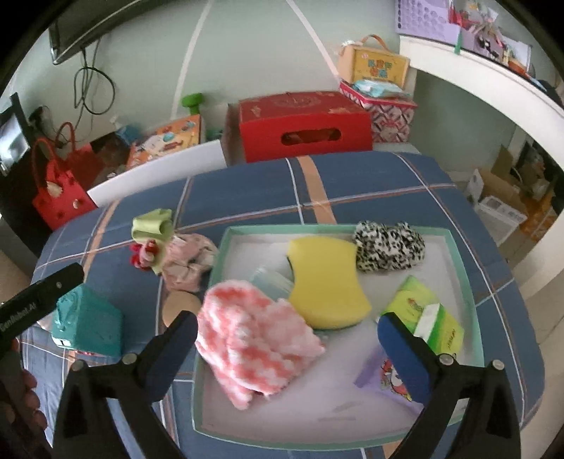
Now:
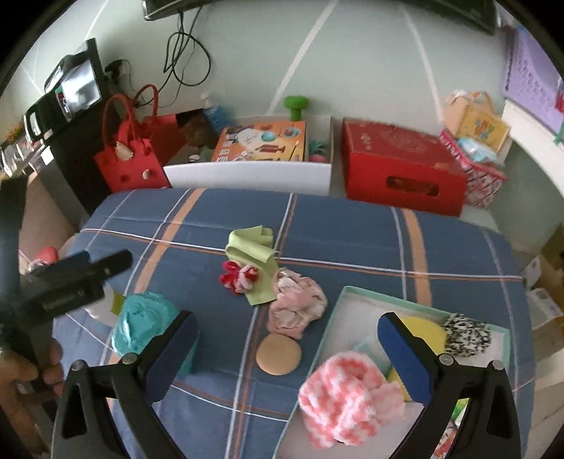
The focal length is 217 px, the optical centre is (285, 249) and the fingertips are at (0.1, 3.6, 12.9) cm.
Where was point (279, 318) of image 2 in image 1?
[173, 275]
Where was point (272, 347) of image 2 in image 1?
[173, 305]
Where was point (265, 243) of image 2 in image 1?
[164, 220]
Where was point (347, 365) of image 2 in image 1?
[228, 295]
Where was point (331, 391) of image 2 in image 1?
[213, 325]
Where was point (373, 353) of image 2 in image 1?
[267, 282]
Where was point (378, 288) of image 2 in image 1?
[267, 223]
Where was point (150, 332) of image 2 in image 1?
[71, 310]
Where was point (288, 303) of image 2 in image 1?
[175, 257]
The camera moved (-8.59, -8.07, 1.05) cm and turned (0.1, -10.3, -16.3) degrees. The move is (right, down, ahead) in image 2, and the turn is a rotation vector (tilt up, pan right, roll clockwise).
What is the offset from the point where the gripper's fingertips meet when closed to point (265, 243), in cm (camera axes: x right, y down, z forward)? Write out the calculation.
Match in image 1: (164, 220)
Lens distortion: too large to triangulate
Depth by eye ≈ 32.1 cm
Right of the camera = (x − centre x) × depth ÷ focal length = (265 − 285) × 32.1 ÷ 217 = -3.0 cm
Down from the camera = (y − centre y) × depth ÷ focal length = (243 − 249) × 32.1 ÷ 217 = -0.9 cm
From the fingertips = (right, down, depth) − fingertips = (-3.0, -0.9, 32.1) − (0.1, 3.6, 12.9) = (-3.1, -4.5, 19.2) cm
Between the fingers? no
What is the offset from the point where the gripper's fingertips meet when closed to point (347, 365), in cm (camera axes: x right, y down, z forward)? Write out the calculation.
Match in image 1: (228, 295)
Lens distortion: too large to triangulate
Depth by eye ≈ 17.5 cm
Right of the camera ≈ 5.7 cm
Down from the camera ≈ 10.7 cm
From the fingertips = (right, down, depth) − fingertips = (5.7, 10.7, 17.5) − (0.1, 3.6, 12.9) = (5.6, 7.1, 4.6) cm
Between the fingers? no
